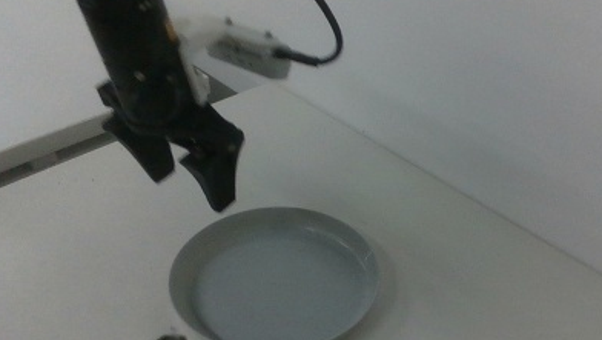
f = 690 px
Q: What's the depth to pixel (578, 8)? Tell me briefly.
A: I'd say 55.3 cm.
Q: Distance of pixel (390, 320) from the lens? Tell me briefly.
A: Close to 59.5 cm.
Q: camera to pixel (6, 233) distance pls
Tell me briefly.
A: Looks like 68.5 cm.
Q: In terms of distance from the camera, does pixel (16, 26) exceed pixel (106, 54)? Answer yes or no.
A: yes
